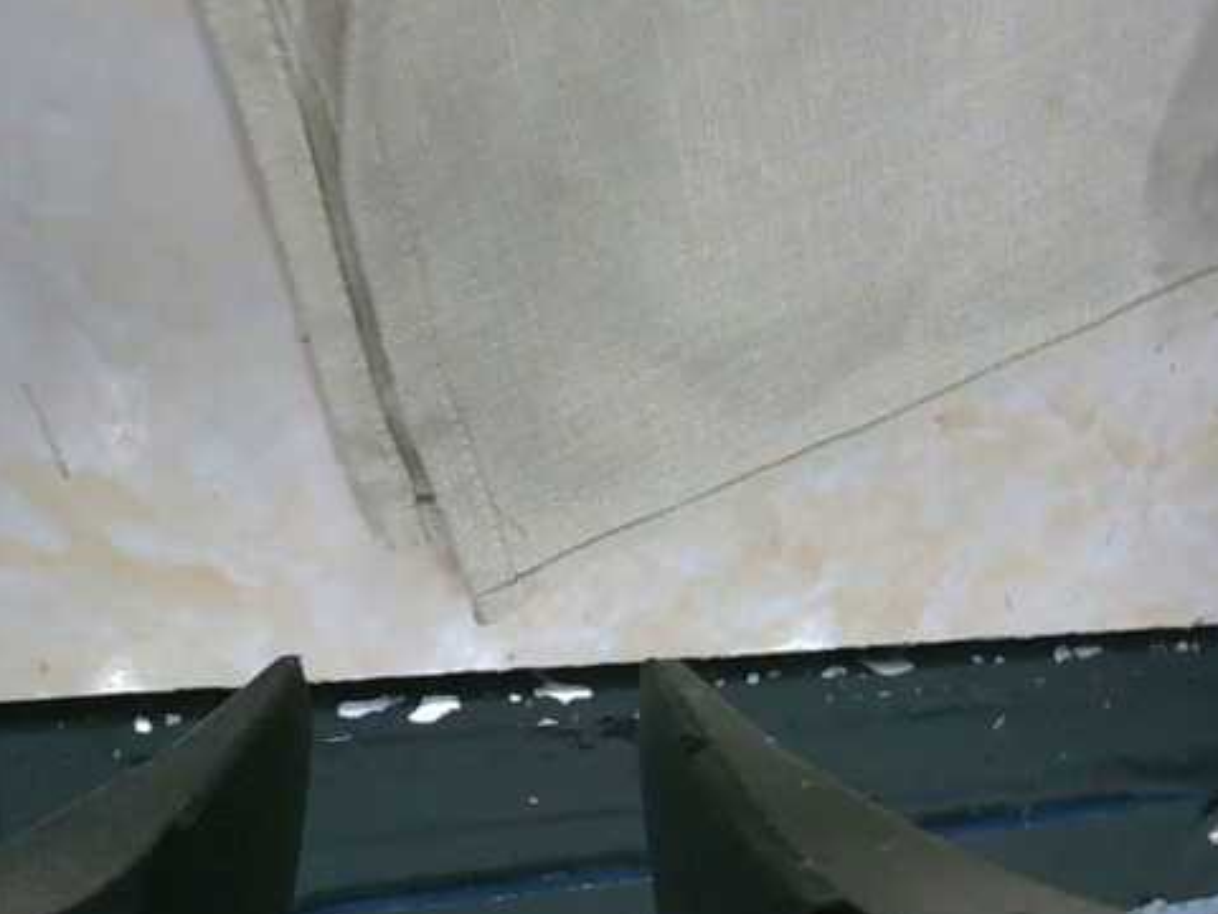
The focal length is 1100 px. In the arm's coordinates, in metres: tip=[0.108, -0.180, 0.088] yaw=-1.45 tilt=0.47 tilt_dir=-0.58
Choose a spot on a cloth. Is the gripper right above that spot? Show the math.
Cloth: at (706, 184)
Going straight down, the gripper lands at: (350, 455)
Gap right in the image ≈ 0.069 m
Gap up in the image ≈ 0.048 m
Image right, in the arm's axes = (cos(yaw), sin(yaw)) = (cos(-1.45), sin(-1.45)) = (0.121, -0.993)
Image up, in the arm's axes = (-sin(yaw), cos(yaw)) = (0.993, 0.121)
Move = gap right × image right + gap up × image up = 0.069 × (0.121, -0.993) + 0.048 × (0.993, 0.121) = (0.056, -0.063) m
Target = tip + move = (0.108, -0.180) + (0.056, -0.063) = (0.164, -0.243) m
Length of the move = √(0.056² + (-0.063)²) = 0.084 m
Lined up (within 0.02 m)? 0.084 ≥ 0.02, so no
